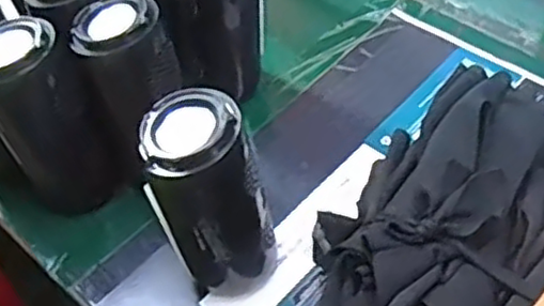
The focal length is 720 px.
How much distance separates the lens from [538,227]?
0.394 m

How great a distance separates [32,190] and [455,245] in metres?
0.300

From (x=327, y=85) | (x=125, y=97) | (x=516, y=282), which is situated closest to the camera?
(x=516, y=282)

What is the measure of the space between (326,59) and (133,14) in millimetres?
211

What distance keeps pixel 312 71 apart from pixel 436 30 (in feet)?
0.389

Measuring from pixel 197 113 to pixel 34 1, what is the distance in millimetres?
169

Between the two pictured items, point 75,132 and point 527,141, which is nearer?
point 527,141

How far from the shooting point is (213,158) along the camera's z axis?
397 millimetres

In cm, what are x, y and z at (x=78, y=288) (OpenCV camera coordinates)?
(-13.3, 9.3, 50.0)

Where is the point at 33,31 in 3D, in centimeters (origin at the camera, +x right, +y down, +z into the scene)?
(-15.2, -7.7, 45.4)

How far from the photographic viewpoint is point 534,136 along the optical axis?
0.434m

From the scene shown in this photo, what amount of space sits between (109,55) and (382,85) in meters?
0.251

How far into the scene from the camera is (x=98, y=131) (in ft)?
1.628

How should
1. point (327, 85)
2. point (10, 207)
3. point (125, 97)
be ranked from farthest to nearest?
point (327, 85) > point (10, 207) > point (125, 97)

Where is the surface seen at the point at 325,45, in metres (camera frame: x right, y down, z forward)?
(0.047, -0.095, 0.635)

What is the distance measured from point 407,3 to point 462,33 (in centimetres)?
5.8

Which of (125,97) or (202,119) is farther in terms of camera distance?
(125,97)

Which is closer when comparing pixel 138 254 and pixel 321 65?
pixel 138 254

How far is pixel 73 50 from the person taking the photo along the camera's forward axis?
459 millimetres

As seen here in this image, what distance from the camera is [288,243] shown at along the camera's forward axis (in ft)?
1.685

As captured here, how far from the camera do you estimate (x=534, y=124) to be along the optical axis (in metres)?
0.435

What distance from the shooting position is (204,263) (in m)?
0.468

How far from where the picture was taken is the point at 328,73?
2.031 feet
